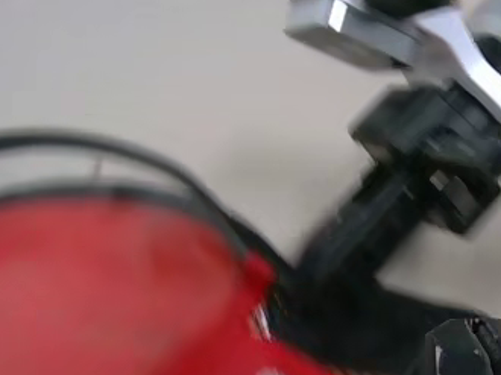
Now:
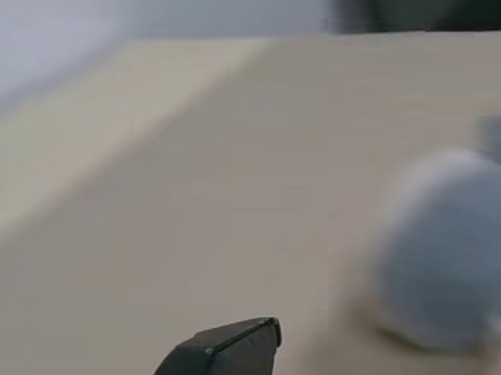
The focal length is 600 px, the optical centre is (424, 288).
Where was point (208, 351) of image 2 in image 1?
on the gripper
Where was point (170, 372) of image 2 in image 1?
on the gripper
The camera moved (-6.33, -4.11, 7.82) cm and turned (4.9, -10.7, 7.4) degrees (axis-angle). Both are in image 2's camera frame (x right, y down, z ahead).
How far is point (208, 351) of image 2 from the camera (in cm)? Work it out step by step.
Same point in image 1: it moves with the camera, so can't triangulate
Depth by eye: about 7.7 cm
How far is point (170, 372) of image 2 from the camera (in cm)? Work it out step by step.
Same point in image 1: it moves with the camera, so can't triangulate
Depth by eye: about 7.3 cm
